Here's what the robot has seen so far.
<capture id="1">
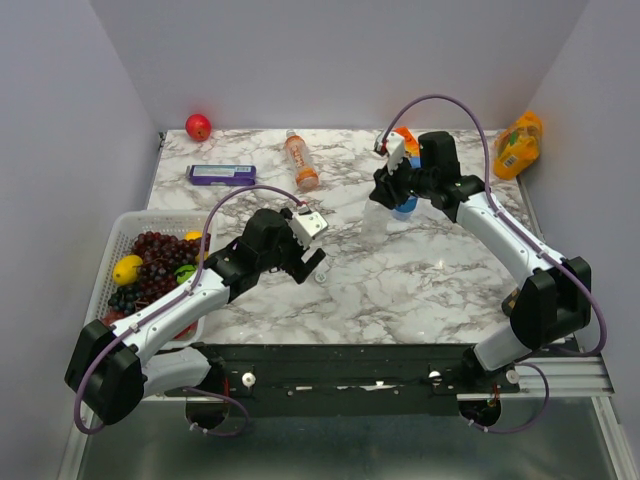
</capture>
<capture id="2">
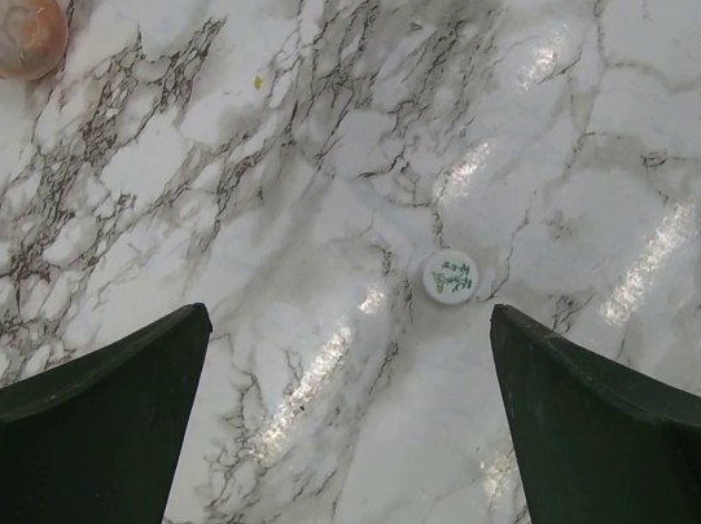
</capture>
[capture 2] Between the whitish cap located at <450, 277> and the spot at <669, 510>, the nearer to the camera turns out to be the spot at <669, 510>.
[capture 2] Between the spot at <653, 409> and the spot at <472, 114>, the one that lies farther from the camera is the spot at <472, 114>.
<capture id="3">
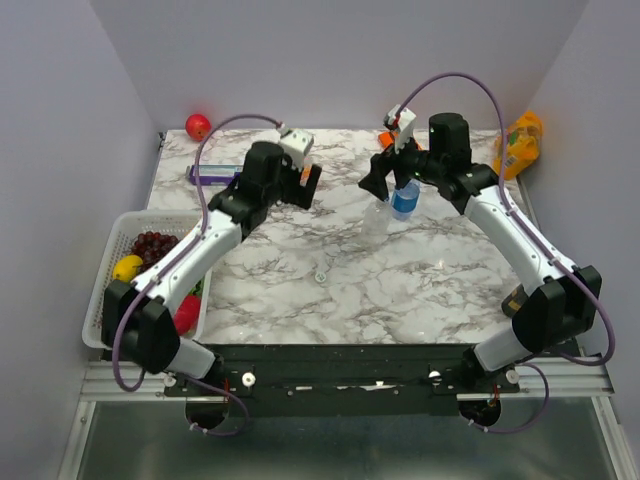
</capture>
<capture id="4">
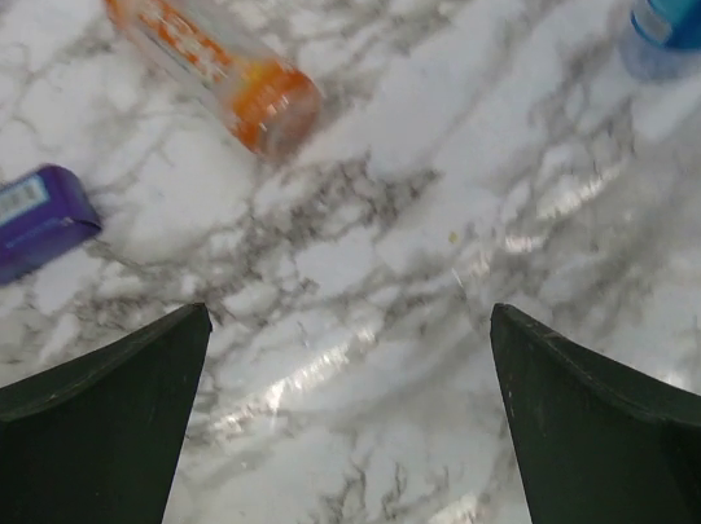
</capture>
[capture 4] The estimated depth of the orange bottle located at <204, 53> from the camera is 13.3 in.
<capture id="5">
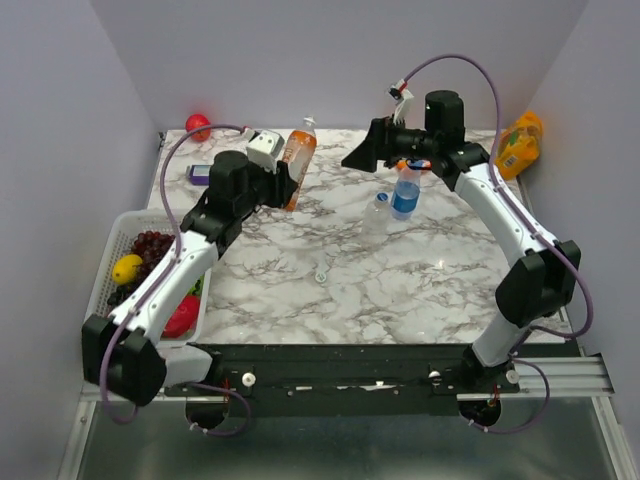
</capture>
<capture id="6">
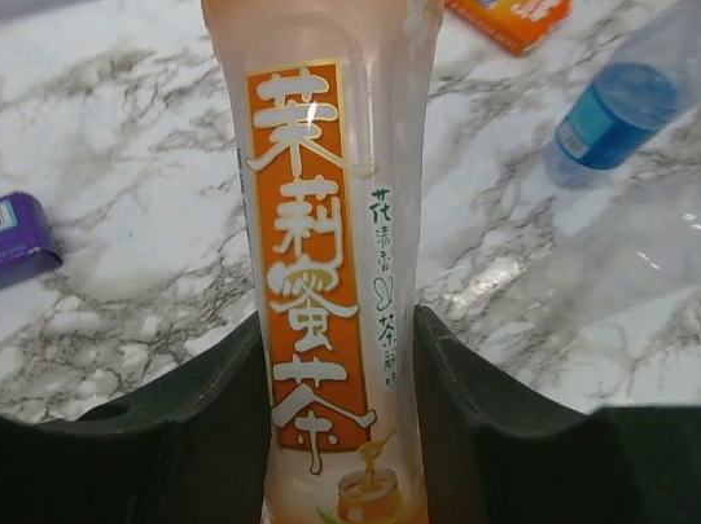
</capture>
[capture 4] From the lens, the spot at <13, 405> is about 3.2 in away.
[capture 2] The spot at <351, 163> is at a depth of 11.4 in.
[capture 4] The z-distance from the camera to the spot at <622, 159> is 14.0 in.
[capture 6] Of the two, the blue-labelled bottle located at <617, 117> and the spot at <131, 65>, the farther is the spot at <131, 65>.
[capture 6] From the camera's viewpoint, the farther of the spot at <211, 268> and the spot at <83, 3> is the spot at <83, 3>.
